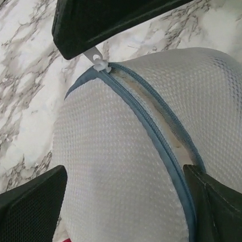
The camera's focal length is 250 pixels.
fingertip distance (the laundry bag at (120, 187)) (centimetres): 1.3
